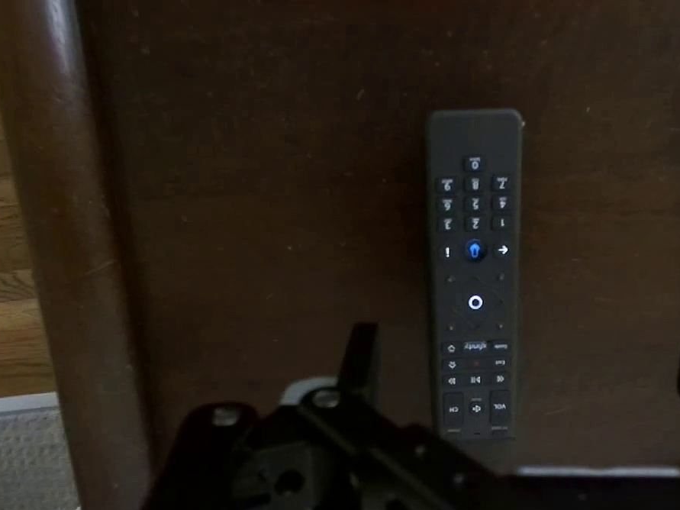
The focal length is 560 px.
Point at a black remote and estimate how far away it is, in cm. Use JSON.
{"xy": [471, 136], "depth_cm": 26.1}
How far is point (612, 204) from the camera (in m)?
0.294
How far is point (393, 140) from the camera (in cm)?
28.3
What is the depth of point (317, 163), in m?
0.283
